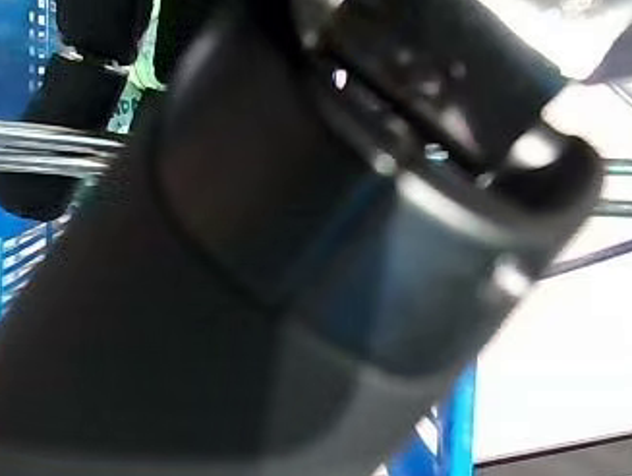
Q: How far from the camera would you say pixel 615,407 is? Roughly is fine.
A: 36 inches
Q: Tell me how far into the scene pixel 629,374 sits, measured from the camera. Roughly is fine.
A: 36 inches
Q: What's the z-distance of pixel 567,370 from the camera? Roughly is fine.
A: 33 inches
